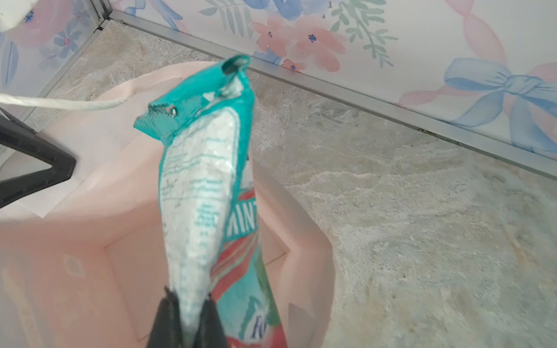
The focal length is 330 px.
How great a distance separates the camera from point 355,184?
0.48 metres

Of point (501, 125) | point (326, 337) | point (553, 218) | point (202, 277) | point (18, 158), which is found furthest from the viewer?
point (501, 125)

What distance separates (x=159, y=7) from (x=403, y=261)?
0.54m

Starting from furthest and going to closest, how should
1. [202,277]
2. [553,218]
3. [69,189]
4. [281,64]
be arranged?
[281,64]
[553,218]
[69,189]
[202,277]

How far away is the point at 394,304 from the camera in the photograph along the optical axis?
430 mm

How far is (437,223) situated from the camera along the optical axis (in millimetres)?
469

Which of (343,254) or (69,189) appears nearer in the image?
(69,189)

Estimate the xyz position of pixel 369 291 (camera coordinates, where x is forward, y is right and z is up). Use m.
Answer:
(0.433, 0.093, -0.120)

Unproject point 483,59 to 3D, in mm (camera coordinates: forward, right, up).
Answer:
(448, 226, 128)

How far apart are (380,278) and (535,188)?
215 millimetres

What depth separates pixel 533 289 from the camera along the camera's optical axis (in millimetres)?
449

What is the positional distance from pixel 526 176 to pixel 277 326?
1.572ft

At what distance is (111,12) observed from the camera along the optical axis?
619 millimetres

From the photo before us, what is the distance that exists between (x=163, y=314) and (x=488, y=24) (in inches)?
17.74

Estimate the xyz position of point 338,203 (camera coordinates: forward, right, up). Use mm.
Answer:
(470, 69, -33)

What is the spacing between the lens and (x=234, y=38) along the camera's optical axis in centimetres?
56.4

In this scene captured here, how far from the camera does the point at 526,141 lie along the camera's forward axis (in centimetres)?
52.6

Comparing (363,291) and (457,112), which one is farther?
(457,112)

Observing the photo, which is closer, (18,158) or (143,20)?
(18,158)

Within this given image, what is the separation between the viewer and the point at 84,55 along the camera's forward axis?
0.55 meters

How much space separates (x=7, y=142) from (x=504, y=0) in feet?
1.50

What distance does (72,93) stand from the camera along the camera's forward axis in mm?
517

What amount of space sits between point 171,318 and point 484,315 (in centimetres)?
43.2
